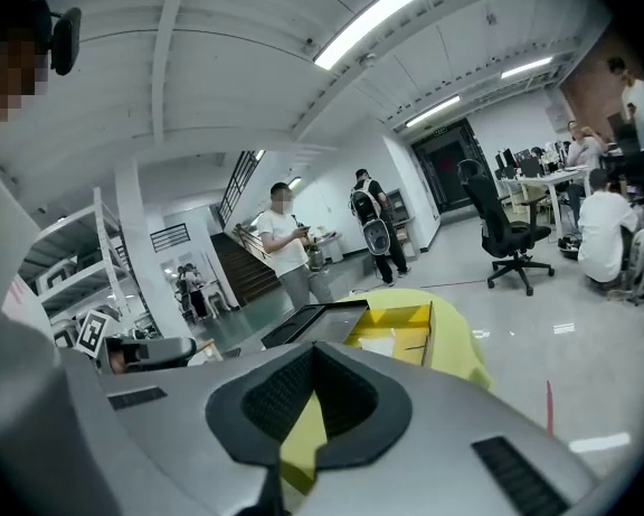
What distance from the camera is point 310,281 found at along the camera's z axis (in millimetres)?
1573

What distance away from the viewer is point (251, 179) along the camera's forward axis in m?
3.950

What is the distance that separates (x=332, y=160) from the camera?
3.631 m

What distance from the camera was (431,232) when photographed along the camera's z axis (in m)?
3.308

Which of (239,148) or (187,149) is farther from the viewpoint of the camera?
(239,148)

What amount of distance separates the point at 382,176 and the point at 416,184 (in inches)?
38.61

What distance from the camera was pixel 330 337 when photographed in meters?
0.367

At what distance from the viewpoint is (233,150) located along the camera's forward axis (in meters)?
2.017

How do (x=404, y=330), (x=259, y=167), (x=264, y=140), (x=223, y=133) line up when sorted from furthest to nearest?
(x=259, y=167)
(x=264, y=140)
(x=223, y=133)
(x=404, y=330)

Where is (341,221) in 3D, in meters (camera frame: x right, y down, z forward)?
(0.481, -0.903, 4.062)

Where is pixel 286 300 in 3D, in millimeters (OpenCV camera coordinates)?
(-581, 706, 2707)

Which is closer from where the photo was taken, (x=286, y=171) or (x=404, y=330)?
(x=404, y=330)

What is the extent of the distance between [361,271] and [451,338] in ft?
9.600

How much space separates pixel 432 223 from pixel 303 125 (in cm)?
338.4

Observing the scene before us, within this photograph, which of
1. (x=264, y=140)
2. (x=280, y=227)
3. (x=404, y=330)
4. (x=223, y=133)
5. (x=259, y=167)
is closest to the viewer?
(x=404, y=330)

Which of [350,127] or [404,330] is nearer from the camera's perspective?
[404,330]

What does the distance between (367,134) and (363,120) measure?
1.064 feet

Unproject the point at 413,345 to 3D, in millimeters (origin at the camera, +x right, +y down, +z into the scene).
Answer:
(193, 183, 309)

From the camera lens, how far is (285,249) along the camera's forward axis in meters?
1.446

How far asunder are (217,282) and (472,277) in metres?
4.665

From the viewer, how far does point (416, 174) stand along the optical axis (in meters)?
3.571

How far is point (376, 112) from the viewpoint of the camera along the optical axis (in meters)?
2.697

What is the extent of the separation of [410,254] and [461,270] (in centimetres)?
105.5
